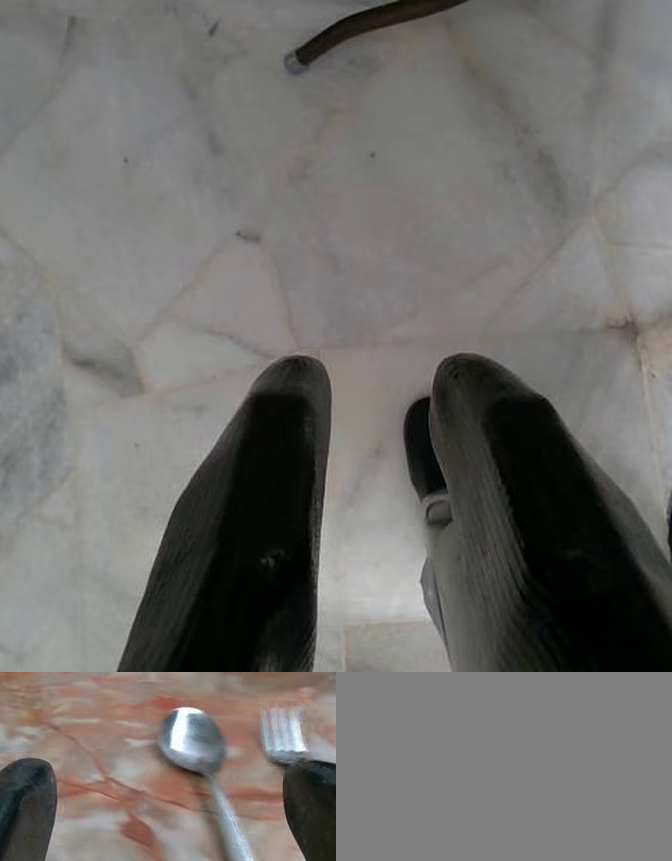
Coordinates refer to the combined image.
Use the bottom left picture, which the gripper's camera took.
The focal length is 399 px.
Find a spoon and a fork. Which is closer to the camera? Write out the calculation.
Spoon: at (229, 830), depth ~ 17.3 cm
Fork: at (282, 733), depth ~ 24.5 cm
Comparison: 17.3 < 24.5
Closer: spoon
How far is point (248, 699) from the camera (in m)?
0.298
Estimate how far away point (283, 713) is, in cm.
27.0
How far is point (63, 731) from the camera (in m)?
0.264
